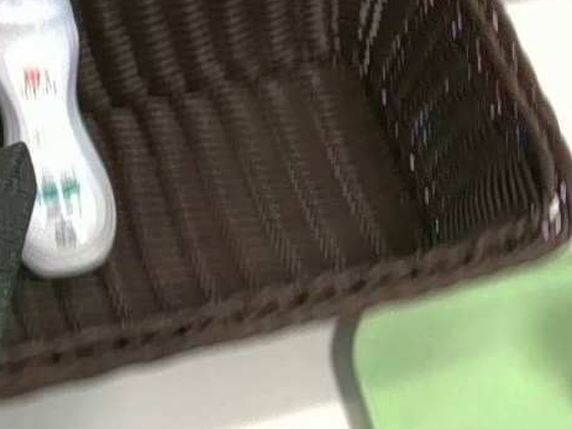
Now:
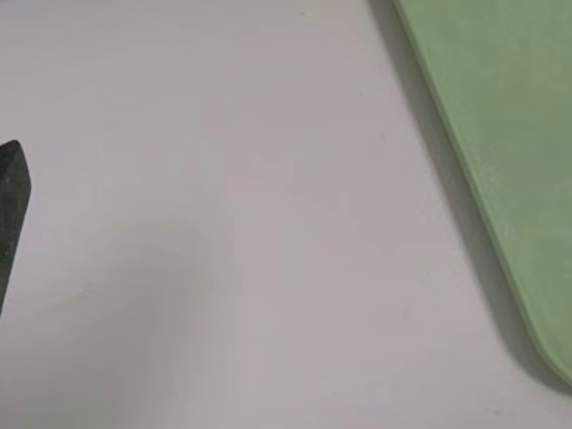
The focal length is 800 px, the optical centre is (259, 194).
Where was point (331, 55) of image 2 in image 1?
out of view
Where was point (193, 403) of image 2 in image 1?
out of view
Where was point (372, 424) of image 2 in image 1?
out of view
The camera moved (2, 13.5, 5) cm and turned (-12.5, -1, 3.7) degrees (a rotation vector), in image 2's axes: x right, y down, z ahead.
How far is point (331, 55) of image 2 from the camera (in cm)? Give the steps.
Same point in image 1: out of view, so can't triangulate
Depth by eye: about 31.3 cm
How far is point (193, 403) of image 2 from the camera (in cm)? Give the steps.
Same point in image 1: out of view, so can't triangulate
Depth by eye: about 27.5 cm
